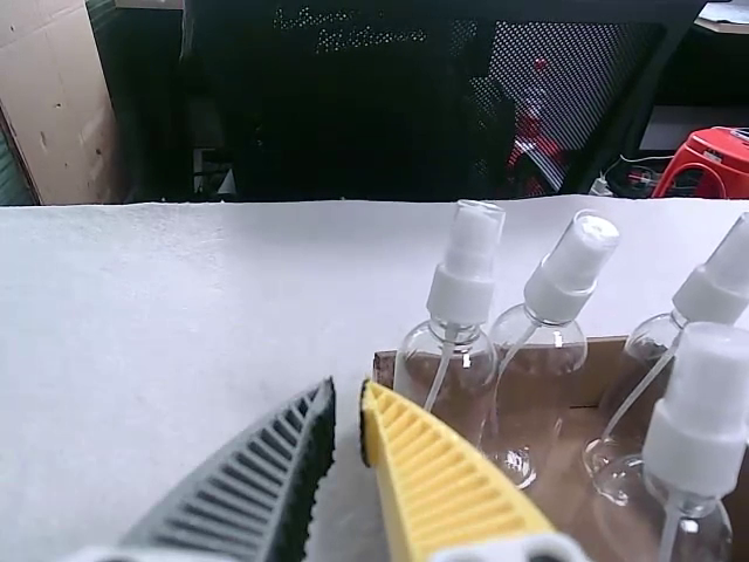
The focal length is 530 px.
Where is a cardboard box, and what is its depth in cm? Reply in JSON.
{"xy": [55, 105], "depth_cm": 104.9}
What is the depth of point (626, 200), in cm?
54.3
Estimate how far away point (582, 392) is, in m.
0.313
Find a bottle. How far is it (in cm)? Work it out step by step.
Location: (540, 340)
Edges: (493, 327), (584, 360)
Size in the image = sqrt((584 - 493)^2 + (360 - 327)^2) = 97 px
Actual size: about 4.0 cm
Distance = focal length * actual size / size in the image = 530 * 4.0 / 97 = 21.9 cm
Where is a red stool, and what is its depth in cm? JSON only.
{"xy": [716, 151], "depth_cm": 152.0}
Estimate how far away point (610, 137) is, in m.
0.585
